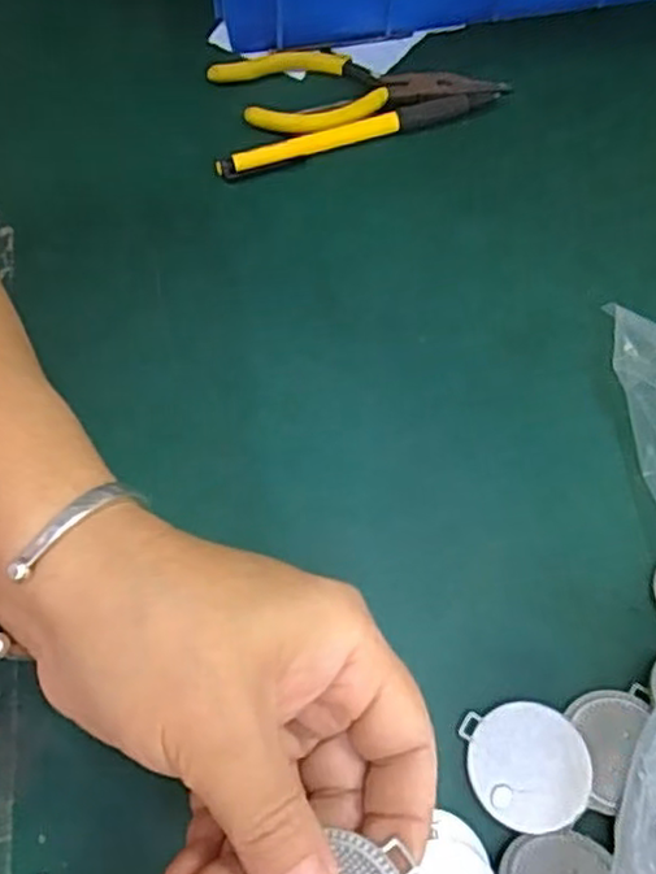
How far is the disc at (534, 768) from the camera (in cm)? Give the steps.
Opposite edges: (524, 700), (524, 835)
Actual size across the line of sight: about 4.7 cm
Size in the image = 835 - 700 = 135 px
Focal length: about 820 px
Distance = focal length * actual size / size in the image = 820 * 4.7 / 135 = 28.5 cm
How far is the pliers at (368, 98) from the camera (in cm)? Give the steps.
Opposite edges: (244, 122), (502, 86)
Actual size across the line of sight: about 12.8 cm
Size in the image = sqrt((502 - 244)^2 + (122 - 86)^2) = 260 px
Distance = focal length * actual size / size in the image = 820 * 12.8 / 260 = 40.4 cm
